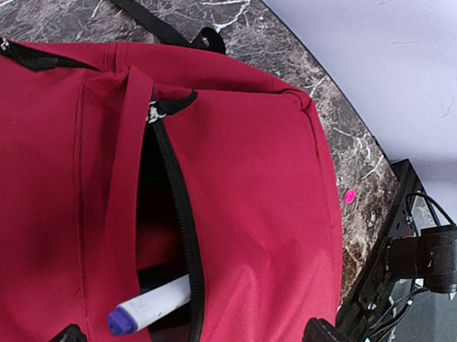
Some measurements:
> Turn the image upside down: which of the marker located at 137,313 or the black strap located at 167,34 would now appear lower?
the black strap
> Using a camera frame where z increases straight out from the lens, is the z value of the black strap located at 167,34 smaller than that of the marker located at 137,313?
no
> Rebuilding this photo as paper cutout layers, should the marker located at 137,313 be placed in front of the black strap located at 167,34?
yes
